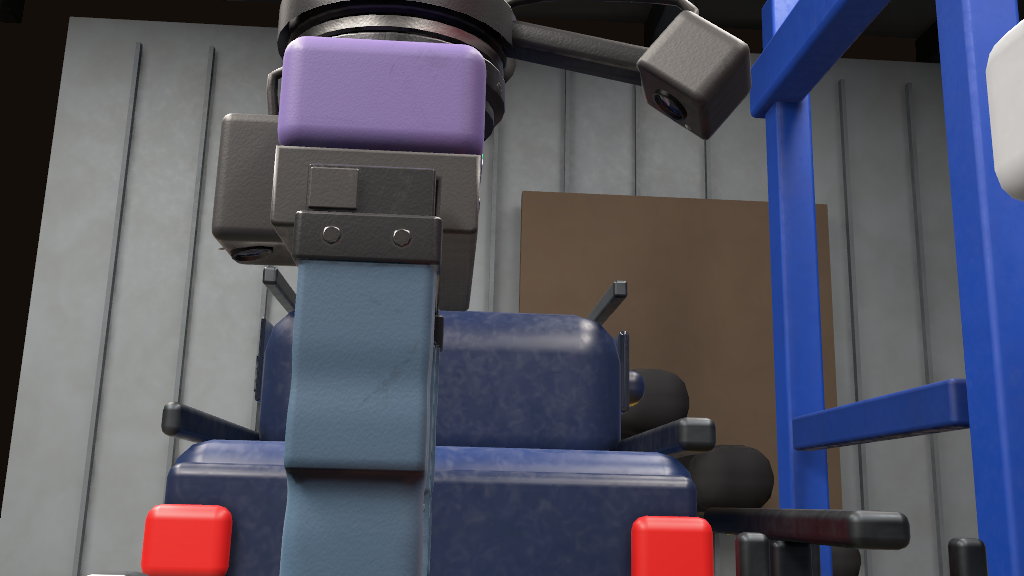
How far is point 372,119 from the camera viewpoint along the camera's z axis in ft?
0.748

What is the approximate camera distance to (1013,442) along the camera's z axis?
267.1cm

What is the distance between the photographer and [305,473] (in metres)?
0.198

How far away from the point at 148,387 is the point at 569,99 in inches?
135.44

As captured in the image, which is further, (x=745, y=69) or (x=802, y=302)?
(x=802, y=302)

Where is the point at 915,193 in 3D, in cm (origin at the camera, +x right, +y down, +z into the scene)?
(285.9, -67.0, 679.3)

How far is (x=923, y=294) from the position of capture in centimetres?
662.5

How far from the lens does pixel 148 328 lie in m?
6.293

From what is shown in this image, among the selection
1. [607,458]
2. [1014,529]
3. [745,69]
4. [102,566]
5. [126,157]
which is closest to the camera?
[745,69]

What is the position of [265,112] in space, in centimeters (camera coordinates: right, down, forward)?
(-171.6, -122.1, 667.2)

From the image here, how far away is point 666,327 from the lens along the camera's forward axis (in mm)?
6320

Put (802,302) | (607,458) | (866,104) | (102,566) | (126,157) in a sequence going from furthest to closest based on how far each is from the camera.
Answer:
(866,104)
(126,157)
(102,566)
(802,302)
(607,458)

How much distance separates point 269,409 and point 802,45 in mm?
2873

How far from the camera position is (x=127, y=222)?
643.8 cm

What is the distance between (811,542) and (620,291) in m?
1.093

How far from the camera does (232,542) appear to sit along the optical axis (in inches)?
71.27

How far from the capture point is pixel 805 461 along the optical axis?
4.333 m

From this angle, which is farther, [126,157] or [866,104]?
[866,104]

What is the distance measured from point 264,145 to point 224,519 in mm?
1669

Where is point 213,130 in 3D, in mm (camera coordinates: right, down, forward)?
(-2061, -1087, 6618)

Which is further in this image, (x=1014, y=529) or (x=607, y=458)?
(x=1014, y=529)

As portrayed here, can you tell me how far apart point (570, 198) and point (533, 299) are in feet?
2.444

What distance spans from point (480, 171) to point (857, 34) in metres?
4.186
